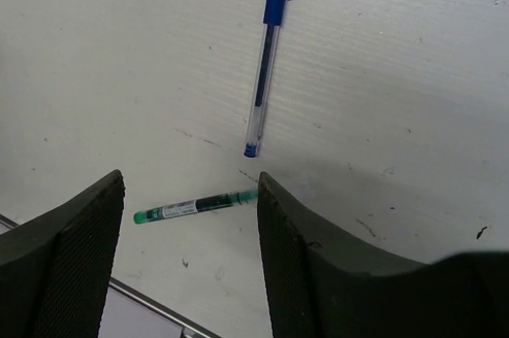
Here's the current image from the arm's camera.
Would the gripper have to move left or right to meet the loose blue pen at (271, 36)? right
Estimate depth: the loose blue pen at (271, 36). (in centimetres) 23.6 centimeters
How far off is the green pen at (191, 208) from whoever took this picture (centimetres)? 29.0 centimeters
